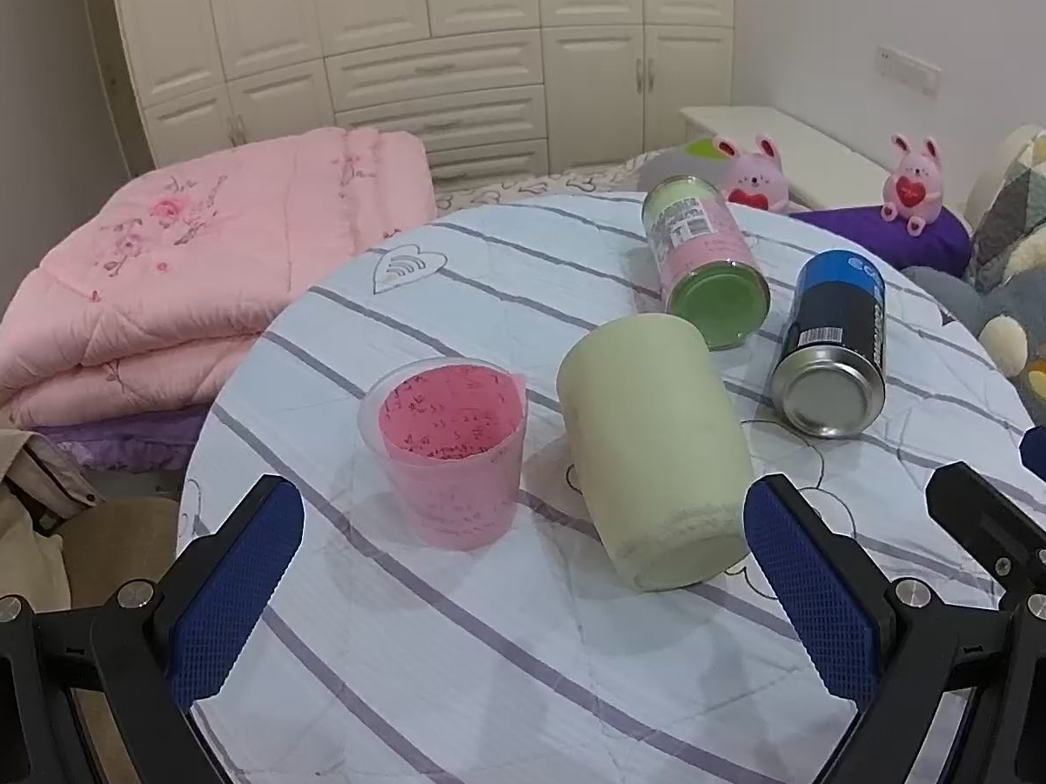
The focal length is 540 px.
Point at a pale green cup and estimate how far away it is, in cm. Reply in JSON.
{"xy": [654, 450], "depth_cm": 19.7}
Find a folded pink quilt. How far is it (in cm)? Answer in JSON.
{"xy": [211, 276], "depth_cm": 77.3}
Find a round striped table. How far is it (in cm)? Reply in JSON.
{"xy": [498, 693], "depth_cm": 17.3}
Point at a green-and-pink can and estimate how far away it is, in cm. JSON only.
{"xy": [702, 267], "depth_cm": 29.9}
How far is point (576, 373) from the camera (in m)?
0.242
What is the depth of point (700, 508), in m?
0.176
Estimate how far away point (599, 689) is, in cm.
17.2
